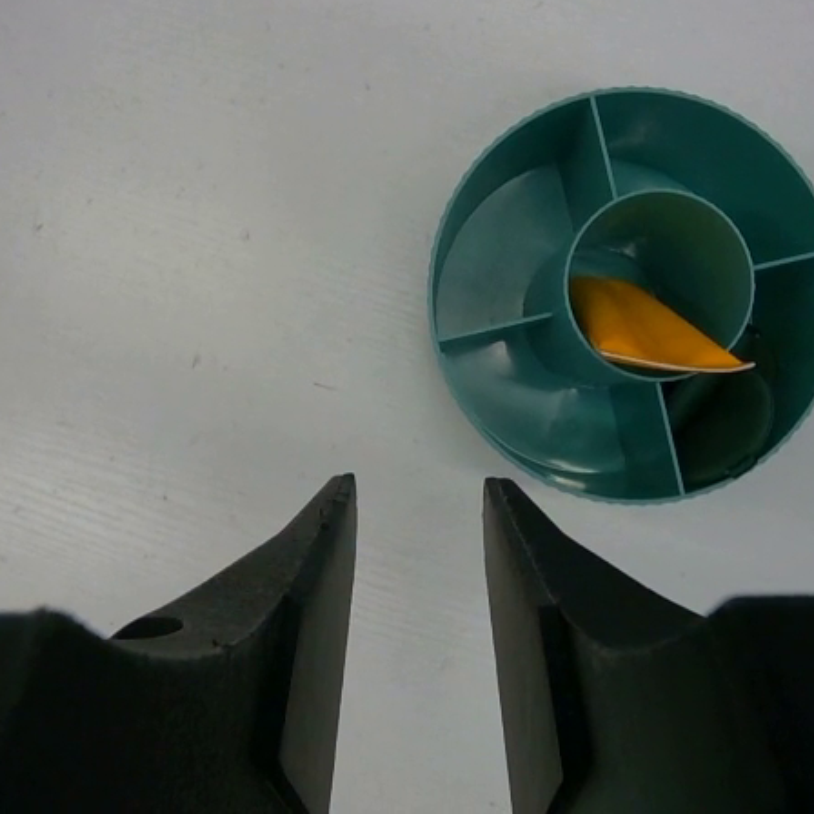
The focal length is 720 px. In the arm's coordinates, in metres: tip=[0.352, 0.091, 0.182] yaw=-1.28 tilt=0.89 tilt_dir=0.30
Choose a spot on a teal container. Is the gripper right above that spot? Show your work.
Teal container: pixel (511, 251)
Where the gripper would land: (424, 449)
Gap right in the image ≈ 0.041 m
Gap up in the image ≈ 0.090 m
Image right, in the arm's axes = (cos(yaw), sin(yaw)) = (cos(-1.28), sin(-1.28)) = (0.287, -0.958)
Image up, in the arm's axes = (-sin(yaw), cos(yaw)) = (0.958, 0.287)
Move = gap right * image right + gap up * image up = 0.041 * (0.287, -0.958) + 0.090 * (0.958, 0.287) = (0.098, -0.013) m
Goal = tip + move = (0.352, 0.091) + (0.098, -0.013) = (0.450, 0.078) m
Distance to move = sqrt(0.098^2 + (-0.013)^2) = 0.099 m
Lined up (within 0.02 m)? 0.099 >= 0.02, so no
